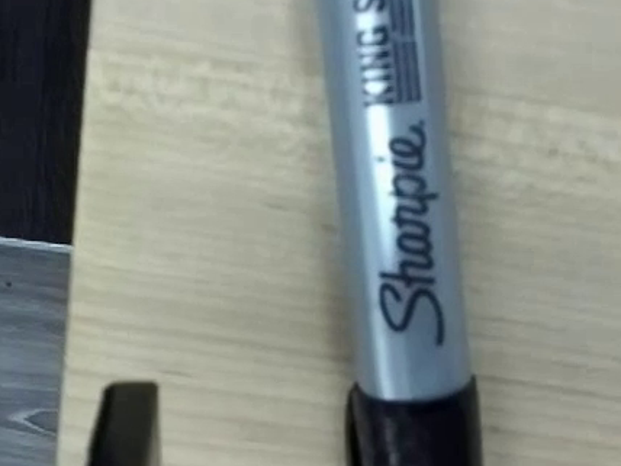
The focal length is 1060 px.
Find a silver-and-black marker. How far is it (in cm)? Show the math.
Location: (414, 434)
Opposite edges: (344, 258), (457, 250)
Size in the image = √((457 − 344)² + (258 − 250)²) = 113 px
Real size ≈ 2.0 cm
Distance = focal length × real size / size in the image = 1060 × 2.0 / 113 = 18.8 cm
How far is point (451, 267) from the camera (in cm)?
18.8
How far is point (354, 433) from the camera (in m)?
0.21
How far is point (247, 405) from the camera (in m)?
0.22
